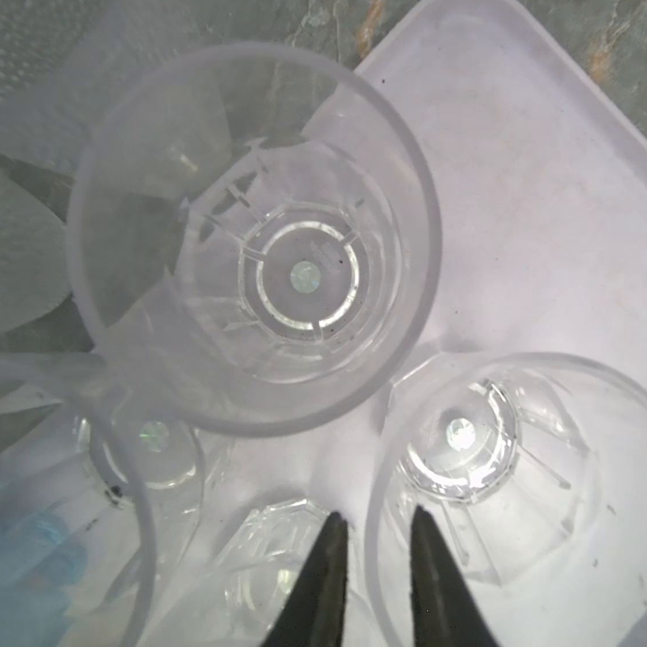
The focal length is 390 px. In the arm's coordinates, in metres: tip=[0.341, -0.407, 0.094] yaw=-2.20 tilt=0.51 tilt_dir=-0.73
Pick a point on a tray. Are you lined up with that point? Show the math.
Tray: pixel (593, 262)
Where the gripper would land: (367, 433)
Offset right in the picture ≈ 0.107 m
Offset up in the picture ≈ 0.073 m
Picture right, in the arm's axes = (cos(yaw), sin(yaw)) = (cos(-2.20), sin(-2.20)) = (-0.589, -0.808)
Picture up, in the arm's axes = (-sin(yaw), cos(yaw)) = (0.808, -0.589)
Move = offset right × picture right + offset up × picture up = 0.107 × (-0.589, -0.808) + 0.073 × (0.808, -0.589) = (-0.004, -0.129) m
New position = tip + move = (0.341, -0.407) + (-0.004, -0.129) = (0.337, -0.536) m
Distance to move = √((-0.004)² + (-0.129)²) = 0.129 m
Lined up (within 0.02 m)? 0.129 ≥ 0.02, so no
